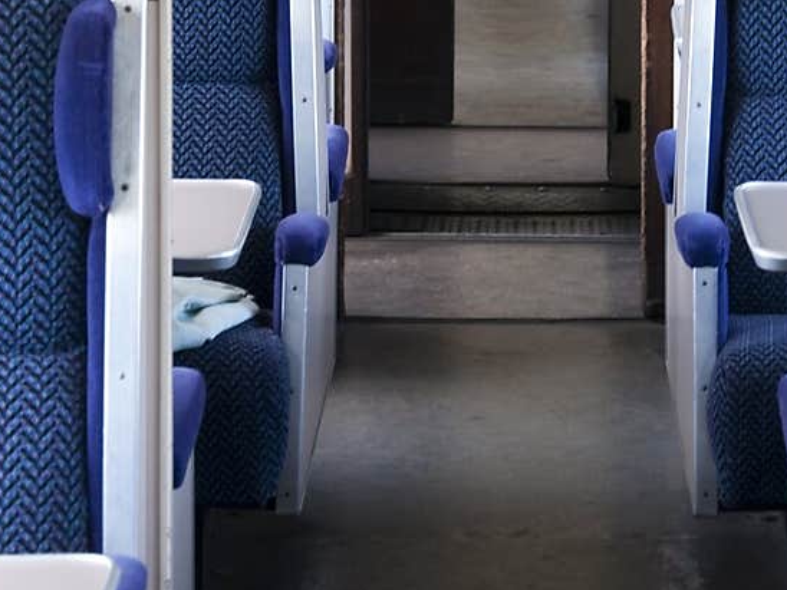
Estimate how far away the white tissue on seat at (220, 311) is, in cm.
345.7
